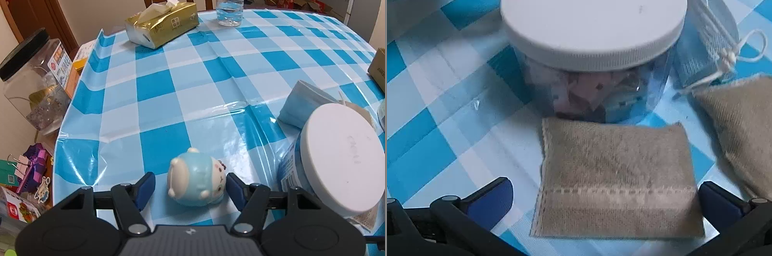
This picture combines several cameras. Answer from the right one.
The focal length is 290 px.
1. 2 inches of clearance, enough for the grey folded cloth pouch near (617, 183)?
No
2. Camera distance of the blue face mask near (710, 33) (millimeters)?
Roughly 167 millimeters.
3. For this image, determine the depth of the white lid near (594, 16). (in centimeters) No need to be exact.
That's 12 centimeters.
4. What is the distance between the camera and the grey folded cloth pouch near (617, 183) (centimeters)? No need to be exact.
Estimated at 13 centimeters.
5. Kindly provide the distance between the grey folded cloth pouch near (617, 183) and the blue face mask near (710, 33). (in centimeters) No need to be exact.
About 11 centimeters apart.
